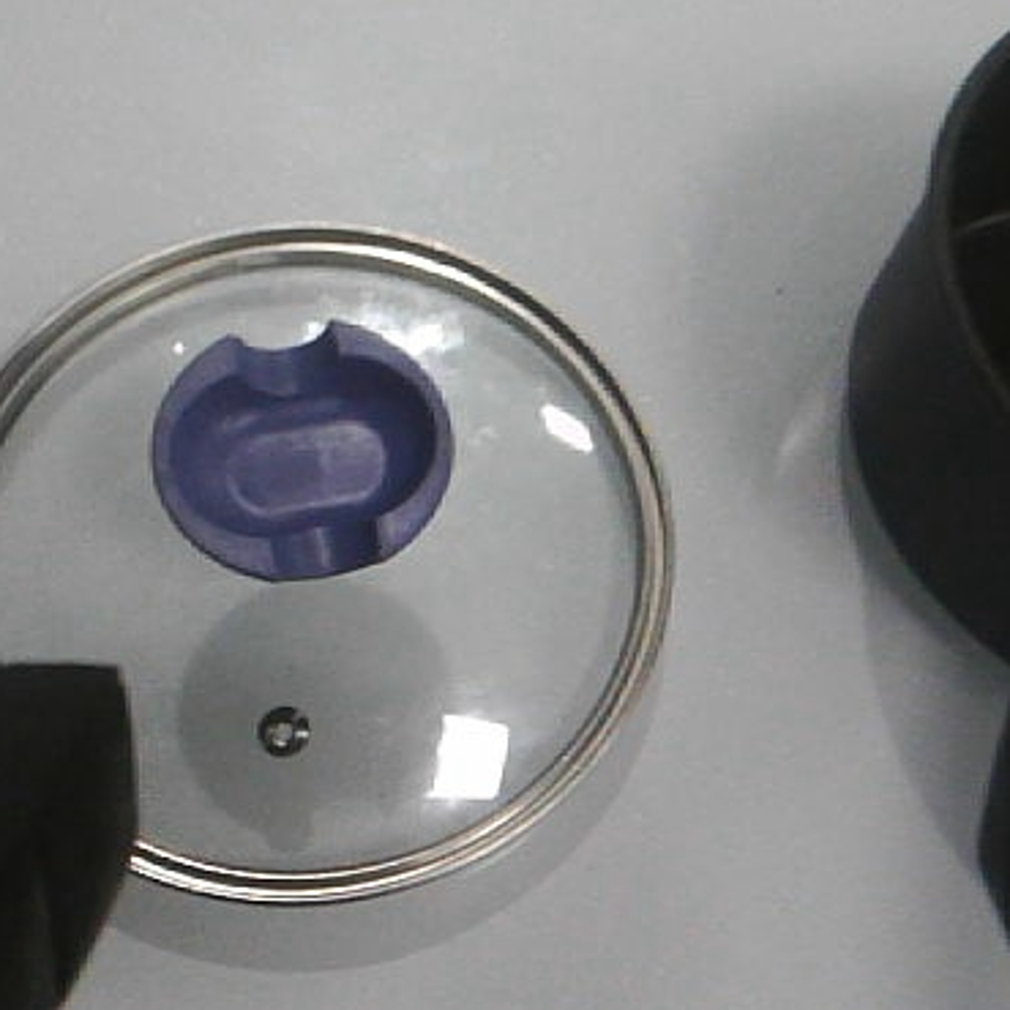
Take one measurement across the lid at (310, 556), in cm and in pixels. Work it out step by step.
Physical size ~ 17.1 cm
Edge pixels: (69, 305), (551, 807)
Apparent size = sqrt((551 - 69)**2 + (807 - 305)**2) = 696 px
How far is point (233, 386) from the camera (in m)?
0.29
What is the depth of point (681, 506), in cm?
34.5
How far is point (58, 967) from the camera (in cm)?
9.3
